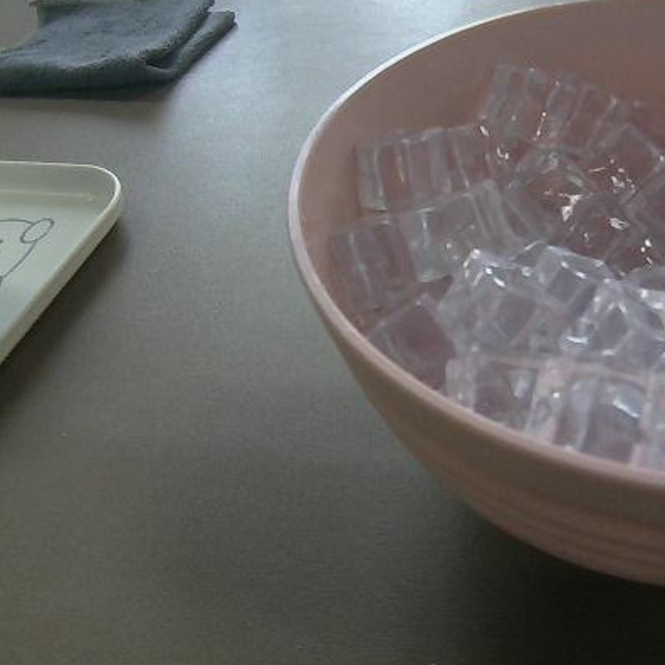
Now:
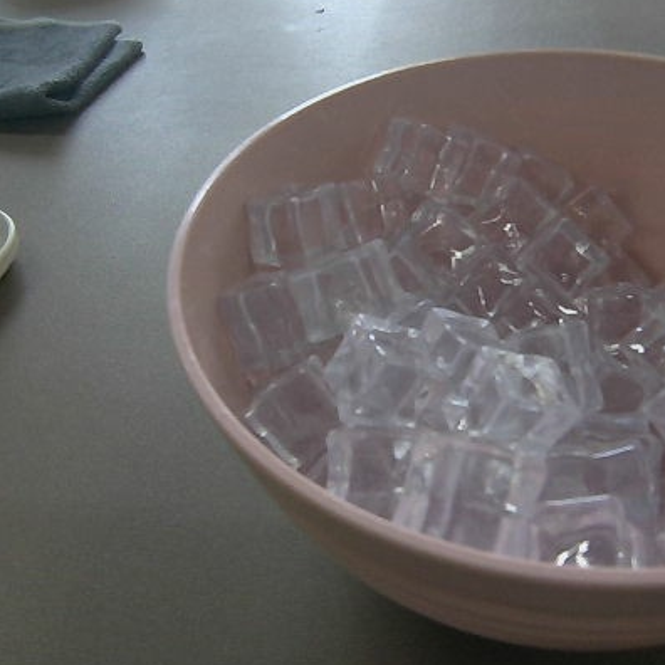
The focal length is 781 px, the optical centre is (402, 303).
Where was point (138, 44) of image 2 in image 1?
[231, 14]
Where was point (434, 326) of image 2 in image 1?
[548, 266]
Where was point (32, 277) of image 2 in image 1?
[136, 234]
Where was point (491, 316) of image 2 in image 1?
[603, 261]
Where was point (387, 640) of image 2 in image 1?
[493, 582]
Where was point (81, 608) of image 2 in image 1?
[192, 541]
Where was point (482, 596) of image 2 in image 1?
[617, 515]
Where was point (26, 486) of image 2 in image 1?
[136, 426]
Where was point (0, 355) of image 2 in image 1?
[109, 305]
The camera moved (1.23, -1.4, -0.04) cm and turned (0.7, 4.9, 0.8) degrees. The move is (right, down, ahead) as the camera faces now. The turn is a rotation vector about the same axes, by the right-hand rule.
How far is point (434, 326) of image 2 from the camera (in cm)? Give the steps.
In image 1: (548, 266)
Lens distortion: small
Without the rotation = (548, 266) rotated by (-0.7, -4.9, -0.8) degrees = (479, 274)
Disparity in y = 274 - 326 = -52 px
Pixels from centre = 274 - 303 = -29 px
Depth = (focal length * move down - pixels from centre * move ahead) / disparity = (781 * (-1.4) - (-29) * (-0.04)) / (-52) = (-1093.4 - 1.16) / (-52) = -1094.56 / (-52) = 21.0 cm
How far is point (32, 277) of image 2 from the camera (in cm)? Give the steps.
In image 1: (136, 234)
Lens distortion: small
Without the rotation = (136, 234) rotated by (-0.7, -4.9, -0.8) degrees = (58, 246)
Disparity in y = 246 - 277 = -31 px
Pixels from centre = 246 - 303 = -57 px
Depth = (focal length * move down - pixels from centre * move ahead) / disparity = (781 * (-1.4) - (-57) * (-0.04)) / (-31) = (-1093.4 - 2.28) / (-31) = -1095.68 / (-31) = 35.3 cm
